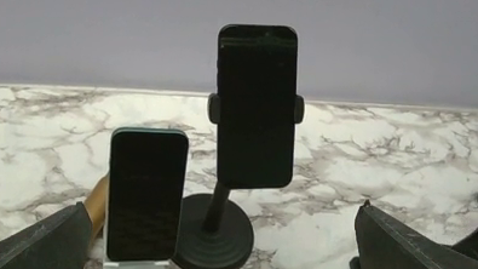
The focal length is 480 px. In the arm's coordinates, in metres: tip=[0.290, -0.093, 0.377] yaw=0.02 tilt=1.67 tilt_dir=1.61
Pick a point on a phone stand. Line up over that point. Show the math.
Phone stand: pixel (216, 242)
Going straight down, the gripper lands: below the image
Offset right in the image ≈ 0.062 m
Offset up in the image ≈ 0.236 m
Image right, in the arm's axes = (cos(yaw), sin(yaw)) = (cos(0.02), sin(0.02)) = (1.000, 0.020)
Image up, in the arm's axes = (-sin(yaw), cos(yaw)) = (-0.020, 1.000)
Move = offset right × image right + offset up × image up = 0.062 × (1.000, 0.020) + 0.236 × (-0.020, 1.000) = (0.057, 0.237) m
New position = tip + move = (0.290, -0.093) + (0.057, 0.237) = (0.347, 0.144) m
Length of the move = √(0.057² + 0.237²) = 0.244 m
Lined up before the move (within 0.02 m)? 0.244 ≥ 0.02, so no
